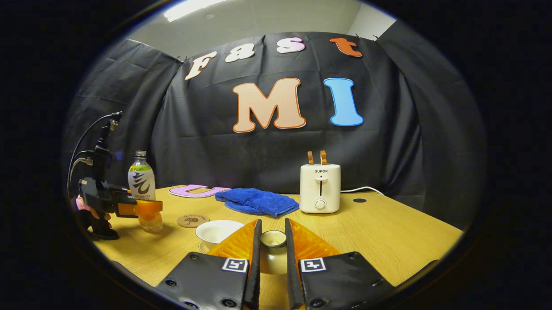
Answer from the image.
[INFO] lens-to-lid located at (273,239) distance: 11.1 cm
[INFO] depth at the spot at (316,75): 70.0 cm
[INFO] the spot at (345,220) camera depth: 34.7 cm
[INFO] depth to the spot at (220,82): 81.1 cm
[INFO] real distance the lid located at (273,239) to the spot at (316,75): 89.5 cm
